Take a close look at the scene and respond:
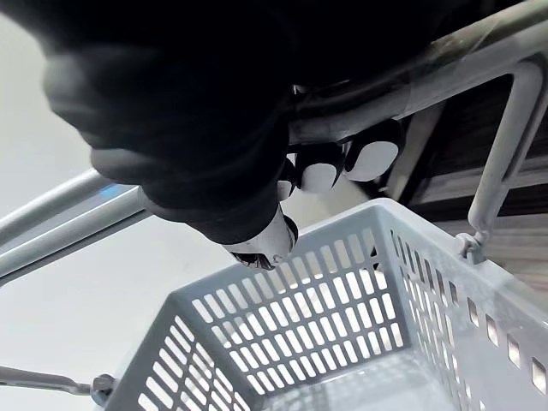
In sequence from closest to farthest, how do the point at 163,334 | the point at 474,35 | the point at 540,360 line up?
1. the point at 474,35
2. the point at 540,360
3. the point at 163,334

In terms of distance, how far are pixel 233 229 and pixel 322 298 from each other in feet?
0.804

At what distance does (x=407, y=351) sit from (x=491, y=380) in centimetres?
16.7

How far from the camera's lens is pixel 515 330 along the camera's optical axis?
0.133 metres

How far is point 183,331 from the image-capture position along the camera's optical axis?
32.5cm

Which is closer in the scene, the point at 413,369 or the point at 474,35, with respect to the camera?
the point at 474,35

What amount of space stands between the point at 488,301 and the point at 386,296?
0.909ft

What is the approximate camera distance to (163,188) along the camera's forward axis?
2.95 inches

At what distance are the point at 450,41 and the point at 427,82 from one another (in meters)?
0.016

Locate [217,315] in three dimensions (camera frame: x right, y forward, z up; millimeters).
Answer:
(-63, 333, -130)

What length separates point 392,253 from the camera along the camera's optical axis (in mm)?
272

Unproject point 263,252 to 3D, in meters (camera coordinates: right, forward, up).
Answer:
(-0.002, 0.125, -0.018)

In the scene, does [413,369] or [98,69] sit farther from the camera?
[413,369]

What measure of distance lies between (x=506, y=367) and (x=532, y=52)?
17.8cm

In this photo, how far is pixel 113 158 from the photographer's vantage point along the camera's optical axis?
0.063 metres

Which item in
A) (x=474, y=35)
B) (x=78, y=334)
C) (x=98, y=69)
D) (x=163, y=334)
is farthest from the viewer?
(x=78, y=334)

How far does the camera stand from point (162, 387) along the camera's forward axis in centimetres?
26.3

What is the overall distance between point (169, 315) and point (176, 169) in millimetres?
287

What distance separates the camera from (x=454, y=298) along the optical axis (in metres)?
0.184

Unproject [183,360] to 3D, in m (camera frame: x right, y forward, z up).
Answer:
(-0.102, 0.319, -0.180)

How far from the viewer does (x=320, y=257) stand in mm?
291

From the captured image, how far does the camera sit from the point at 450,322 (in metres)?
0.202

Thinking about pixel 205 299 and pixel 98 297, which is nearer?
pixel 205 299
